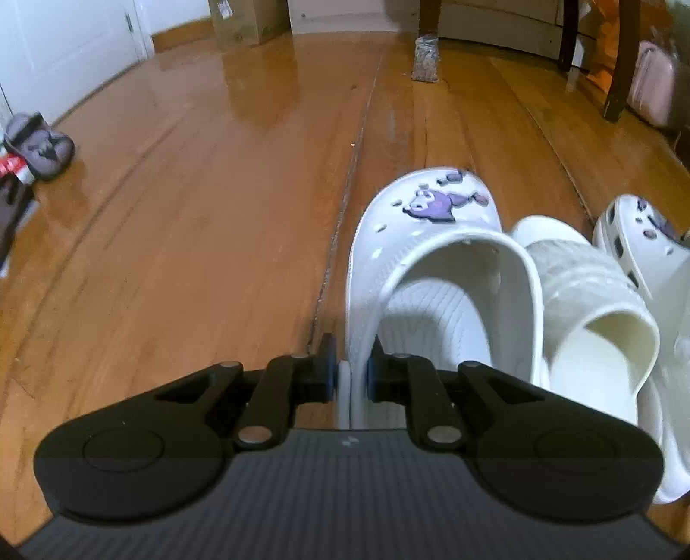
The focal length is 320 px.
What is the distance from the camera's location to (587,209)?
0.30 meters

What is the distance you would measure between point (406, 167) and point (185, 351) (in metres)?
0.30

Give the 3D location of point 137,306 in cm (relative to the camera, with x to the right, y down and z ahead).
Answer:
(-20.3, 3.6, 26.3)

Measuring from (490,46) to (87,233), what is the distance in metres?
1.06

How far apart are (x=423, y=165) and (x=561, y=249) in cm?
21.0

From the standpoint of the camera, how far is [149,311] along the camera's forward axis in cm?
25.8

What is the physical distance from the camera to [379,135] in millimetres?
405

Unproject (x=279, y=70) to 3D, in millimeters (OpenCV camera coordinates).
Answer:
(-158, -457, 626)

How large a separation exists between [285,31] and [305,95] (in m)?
0.64

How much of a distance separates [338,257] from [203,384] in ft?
0.68

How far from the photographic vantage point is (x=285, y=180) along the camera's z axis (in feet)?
1.17

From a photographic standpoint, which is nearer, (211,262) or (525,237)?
(525,237)

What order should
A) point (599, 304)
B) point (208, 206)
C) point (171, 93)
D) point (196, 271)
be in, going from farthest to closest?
point (171, 93) > point (208, 206) > point (196, 271) > point (599, 304)

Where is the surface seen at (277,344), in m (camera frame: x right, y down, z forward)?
(-0.054, 0.056, 0.235)

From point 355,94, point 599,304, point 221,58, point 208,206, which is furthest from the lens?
point 221,58

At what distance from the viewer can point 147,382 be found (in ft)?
0.71

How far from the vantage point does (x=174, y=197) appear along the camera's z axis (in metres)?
0.36

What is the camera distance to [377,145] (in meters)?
0.39

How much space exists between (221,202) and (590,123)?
26.09 inches

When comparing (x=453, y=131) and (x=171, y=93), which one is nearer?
(x=453, y=131)

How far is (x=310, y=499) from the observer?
0.145 ft

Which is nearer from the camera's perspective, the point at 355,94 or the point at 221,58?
the point at 355,94

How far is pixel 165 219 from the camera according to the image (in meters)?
0.33
